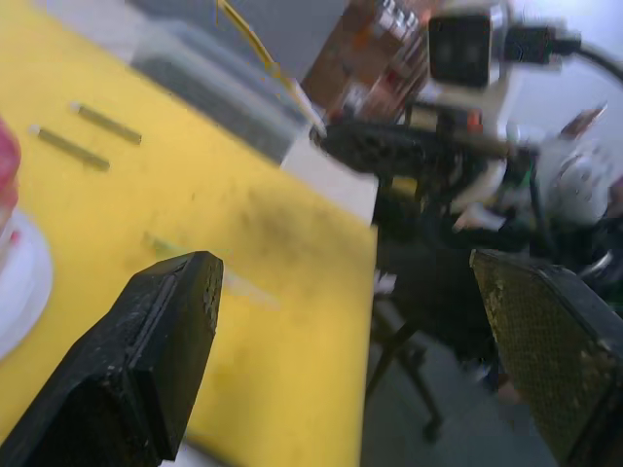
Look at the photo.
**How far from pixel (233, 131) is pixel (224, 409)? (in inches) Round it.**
13

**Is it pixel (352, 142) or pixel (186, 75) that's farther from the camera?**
pixel (186, 75)

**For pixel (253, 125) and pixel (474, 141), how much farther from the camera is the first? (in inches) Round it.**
9

